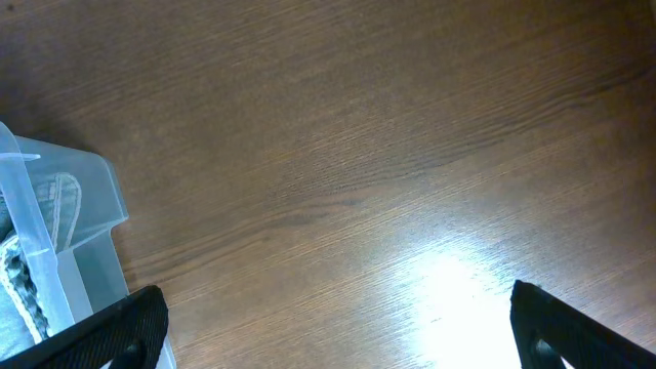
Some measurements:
> Tell me the distance from the camera to the container at (x=76, y=275).
roughly 20.9 centimetres
> Quick one: lateral offset from the jaws to the container at (x=76, y=275)?
15.8 centimetres left
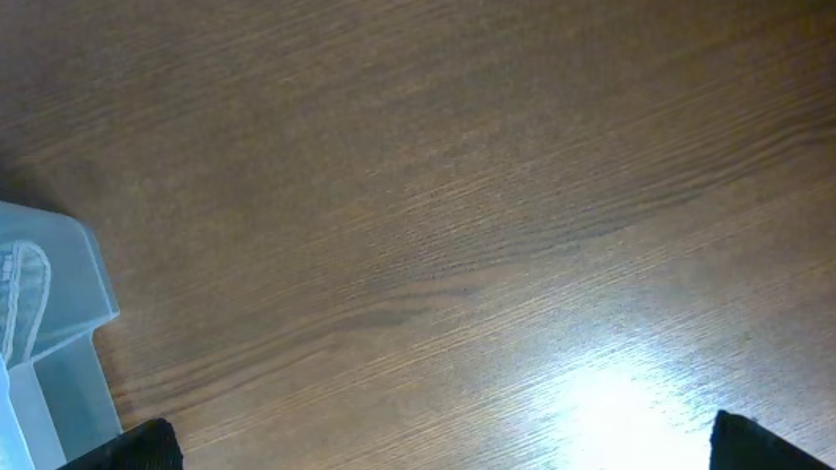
> Tell me the distance from the camera to the container at (x=41, y=402).
roughly 21.0 centimetres
> Quick one: lateral offset from the jaws to the container at (x=41, y=402)?
15.9 centimetres left
